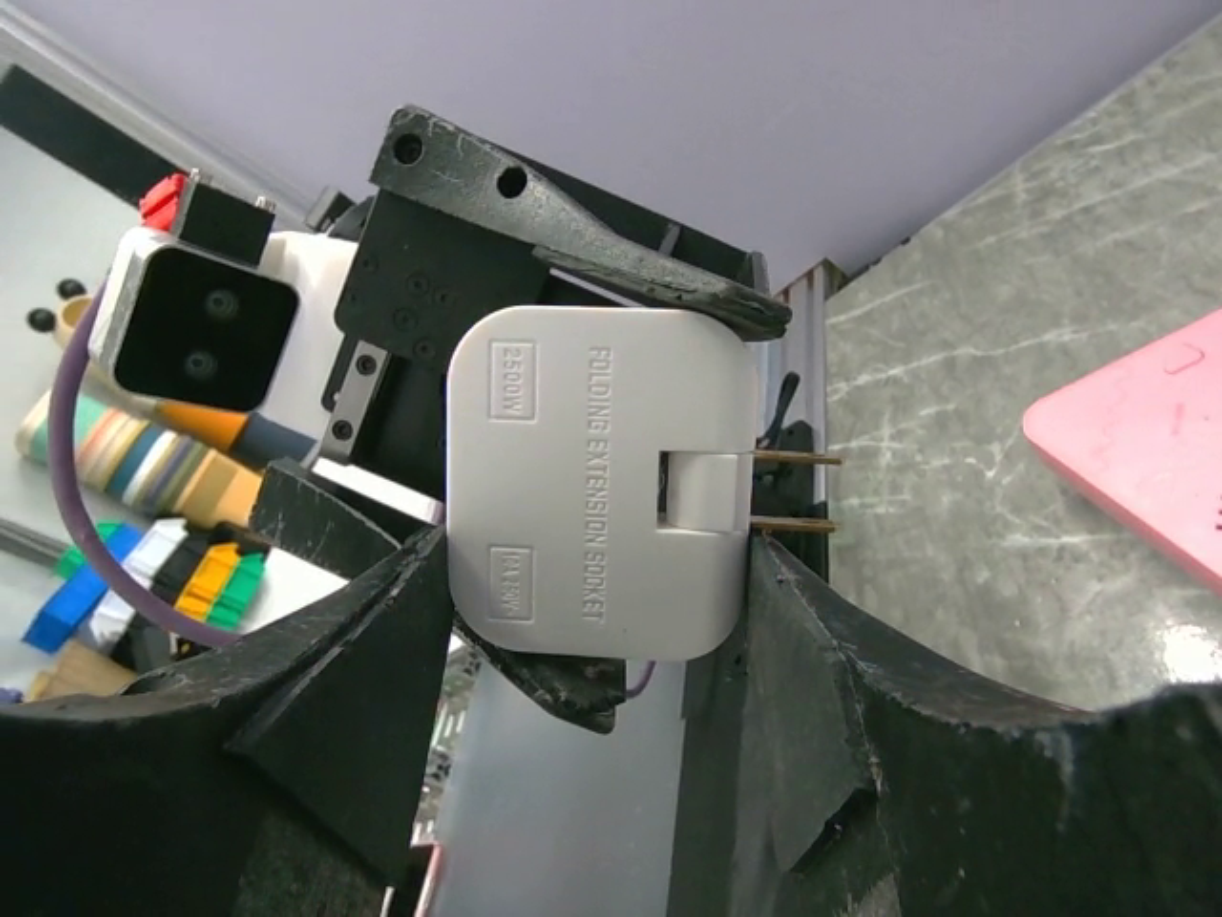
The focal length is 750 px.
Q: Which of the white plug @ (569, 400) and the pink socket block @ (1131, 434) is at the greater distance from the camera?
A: The pink socket block, I'd say.
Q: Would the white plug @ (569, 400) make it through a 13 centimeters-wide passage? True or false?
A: true
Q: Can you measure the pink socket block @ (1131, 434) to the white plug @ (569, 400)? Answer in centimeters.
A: Straight line: 29.6 centimeters.
